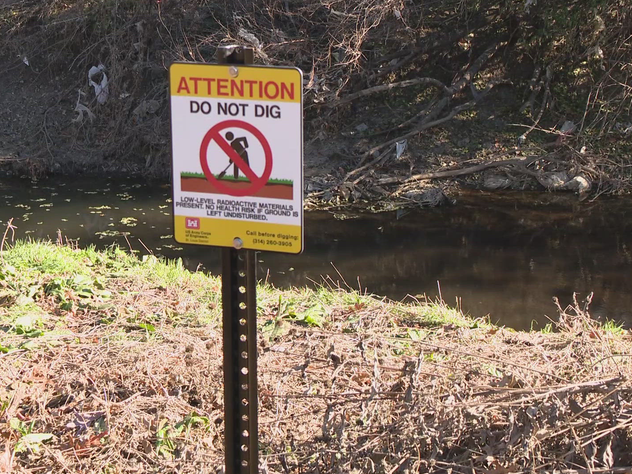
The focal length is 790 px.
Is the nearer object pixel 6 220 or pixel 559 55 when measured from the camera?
pixel 6 220

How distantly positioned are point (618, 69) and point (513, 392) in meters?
10.8

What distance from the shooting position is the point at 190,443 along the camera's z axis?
10.5ft

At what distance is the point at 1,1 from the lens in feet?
54.6

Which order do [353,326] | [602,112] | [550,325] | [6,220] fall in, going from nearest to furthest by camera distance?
1. [353,326]
2. [550,325]
3. [6,220]
4. [602,112]

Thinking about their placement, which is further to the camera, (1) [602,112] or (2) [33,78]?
(2) [33,78]

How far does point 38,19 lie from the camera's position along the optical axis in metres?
15.6

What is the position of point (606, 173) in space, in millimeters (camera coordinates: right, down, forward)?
(3948, -865, 10930)

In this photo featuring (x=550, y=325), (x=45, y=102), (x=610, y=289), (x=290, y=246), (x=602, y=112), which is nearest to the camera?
(x=290, y=246)

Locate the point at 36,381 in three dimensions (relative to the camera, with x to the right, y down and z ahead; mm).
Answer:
(-1305, 674, 3633)

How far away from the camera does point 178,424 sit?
3288mm

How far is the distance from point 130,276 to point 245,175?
3.75 meters

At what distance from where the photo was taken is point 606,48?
12.2 metres

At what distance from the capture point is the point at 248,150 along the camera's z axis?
7.05ft

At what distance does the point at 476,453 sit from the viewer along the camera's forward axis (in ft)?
9.44

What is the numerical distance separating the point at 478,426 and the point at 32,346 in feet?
7.46

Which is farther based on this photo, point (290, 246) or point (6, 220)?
point (6, 220)

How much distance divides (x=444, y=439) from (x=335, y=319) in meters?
1.93

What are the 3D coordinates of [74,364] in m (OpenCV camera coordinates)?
(-1.17, 0.62, 3.78)

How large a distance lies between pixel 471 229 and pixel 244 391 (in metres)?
7.54

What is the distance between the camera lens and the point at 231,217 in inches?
86.6

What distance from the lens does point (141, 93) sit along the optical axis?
13908 mm

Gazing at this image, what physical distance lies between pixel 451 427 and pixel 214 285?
3.29 meters
